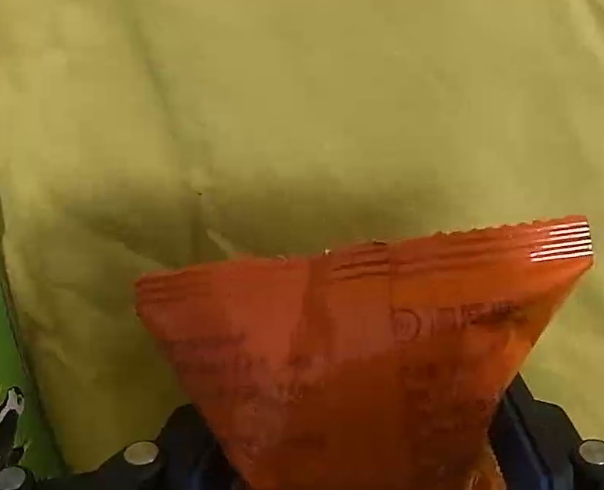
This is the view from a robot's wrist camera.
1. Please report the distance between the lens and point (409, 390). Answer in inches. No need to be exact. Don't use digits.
Three inches.
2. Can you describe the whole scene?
A glossy orange-red packet with a crimped top edge and faint printing sits between the black jaws of a gripper at the bottom of the view. Behind it is a slightly wrinkled, yellowish surface. Part of a green object with a black and white design shows at the left edge.
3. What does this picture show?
A shiny orange-red packet is held between the dark jaws of a gripper, above a yellowish surface.
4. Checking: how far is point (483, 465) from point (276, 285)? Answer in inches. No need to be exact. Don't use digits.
Two inches.
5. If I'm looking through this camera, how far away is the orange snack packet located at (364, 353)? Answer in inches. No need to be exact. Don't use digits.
Three inches.
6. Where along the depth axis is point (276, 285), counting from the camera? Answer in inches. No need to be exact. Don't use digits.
Three inches.
